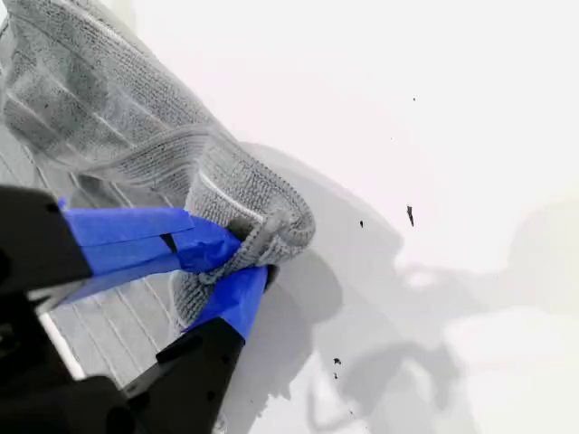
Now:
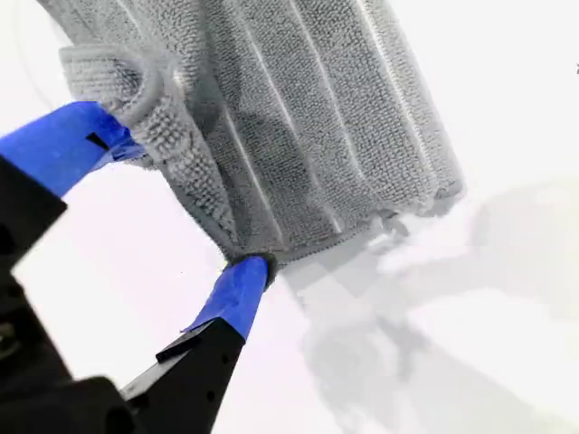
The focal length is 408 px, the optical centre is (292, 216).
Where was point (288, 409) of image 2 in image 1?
out of view
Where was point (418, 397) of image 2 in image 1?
out of view
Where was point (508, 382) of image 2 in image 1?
out of view
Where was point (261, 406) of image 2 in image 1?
out of view
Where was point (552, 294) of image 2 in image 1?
out of view
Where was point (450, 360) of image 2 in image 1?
out of view
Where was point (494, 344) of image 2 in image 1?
out of view
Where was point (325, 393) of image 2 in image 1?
out of view
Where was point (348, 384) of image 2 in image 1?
out of view
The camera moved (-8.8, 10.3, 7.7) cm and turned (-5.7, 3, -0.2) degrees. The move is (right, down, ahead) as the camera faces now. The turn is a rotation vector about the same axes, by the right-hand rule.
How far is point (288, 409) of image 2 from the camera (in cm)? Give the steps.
Match in image 1: out of view, so can't triangulate
Depth by eye ≈ 22.4 cm
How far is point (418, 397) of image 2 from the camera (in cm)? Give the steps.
Match in image 1: out of view, so can't triangulate
Depth by eye ≈ 19.8 cm
